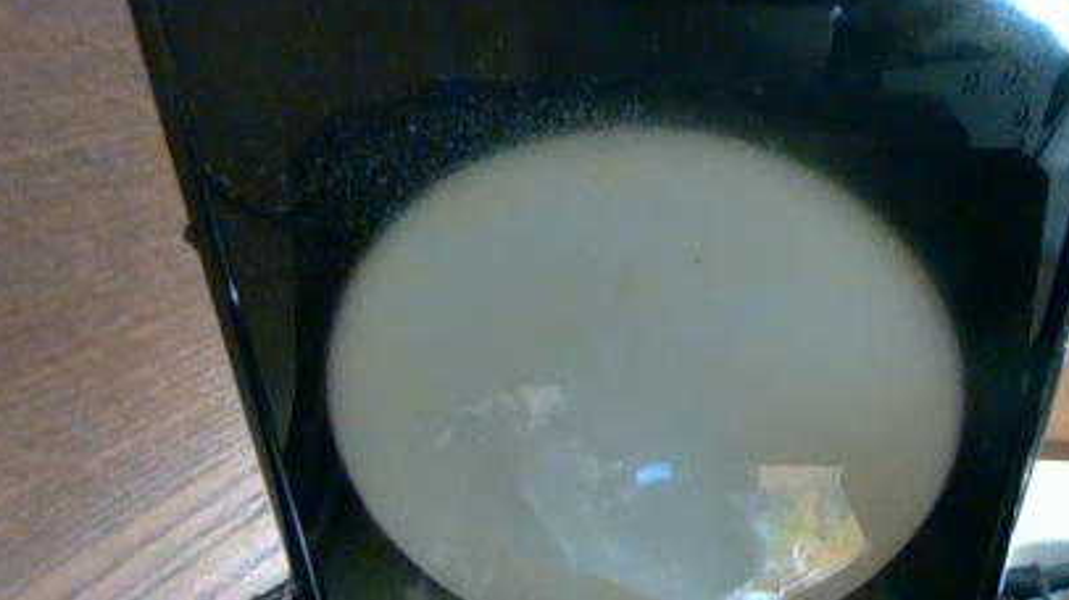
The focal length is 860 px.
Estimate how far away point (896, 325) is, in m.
0.07
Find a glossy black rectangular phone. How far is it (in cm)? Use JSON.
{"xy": [862, 19], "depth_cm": 6.3}
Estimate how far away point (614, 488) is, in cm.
8.2
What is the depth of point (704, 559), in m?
0.09
